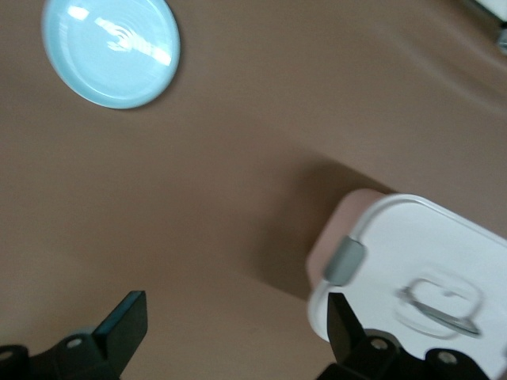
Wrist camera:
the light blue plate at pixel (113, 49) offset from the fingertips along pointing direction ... 30.8 cm.
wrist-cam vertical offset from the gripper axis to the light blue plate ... 24.9 cm up.
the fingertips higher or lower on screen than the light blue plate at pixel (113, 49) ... Lower.
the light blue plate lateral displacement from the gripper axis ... 20.0 cm left.
